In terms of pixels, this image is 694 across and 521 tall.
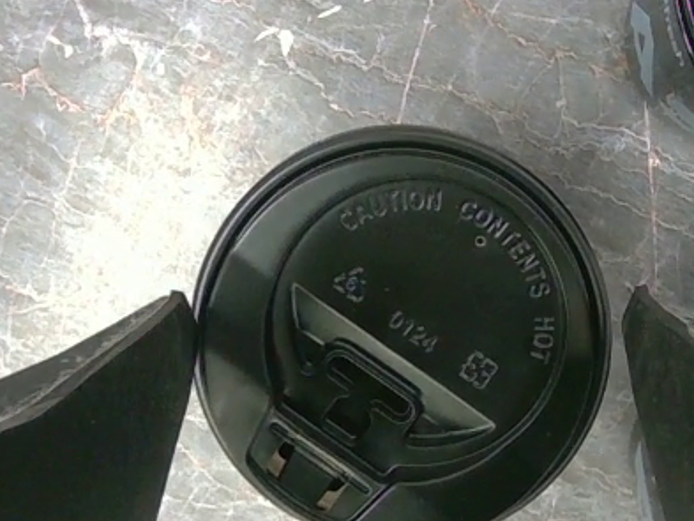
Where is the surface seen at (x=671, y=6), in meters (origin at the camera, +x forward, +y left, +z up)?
(0.157, -0.071, 0.055)

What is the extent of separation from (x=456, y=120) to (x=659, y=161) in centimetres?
6.9

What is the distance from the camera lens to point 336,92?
0.25 meters

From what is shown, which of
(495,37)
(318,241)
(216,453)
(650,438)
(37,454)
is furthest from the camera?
(216,453)

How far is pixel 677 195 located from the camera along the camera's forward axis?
0.24m

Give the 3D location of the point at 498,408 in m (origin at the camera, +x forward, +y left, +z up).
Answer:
(0.153, -0.031, -0.030)

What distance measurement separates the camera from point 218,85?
25.5 centimetres

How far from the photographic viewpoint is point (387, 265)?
0.497ft

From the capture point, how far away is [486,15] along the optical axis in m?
0.24

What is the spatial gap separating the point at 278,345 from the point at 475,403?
4.1 centimetres

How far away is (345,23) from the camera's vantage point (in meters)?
0.25

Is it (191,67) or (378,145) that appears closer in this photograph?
(378,145)

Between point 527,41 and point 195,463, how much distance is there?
181 millimetres

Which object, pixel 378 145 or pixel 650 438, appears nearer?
pixel 650 438

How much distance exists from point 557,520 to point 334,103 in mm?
160

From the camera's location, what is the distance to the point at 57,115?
0.26 meters

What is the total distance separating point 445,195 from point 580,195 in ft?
0.37

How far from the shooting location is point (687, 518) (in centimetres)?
11.4

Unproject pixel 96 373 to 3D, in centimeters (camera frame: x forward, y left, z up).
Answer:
(10.8, 3.4, -1.5)

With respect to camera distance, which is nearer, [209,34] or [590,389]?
[590,389]

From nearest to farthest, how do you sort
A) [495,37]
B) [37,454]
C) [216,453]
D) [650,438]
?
[37,454], [650,438], [495,37], [216,453]

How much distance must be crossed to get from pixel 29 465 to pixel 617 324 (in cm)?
20.3

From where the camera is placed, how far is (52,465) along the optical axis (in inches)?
3.76
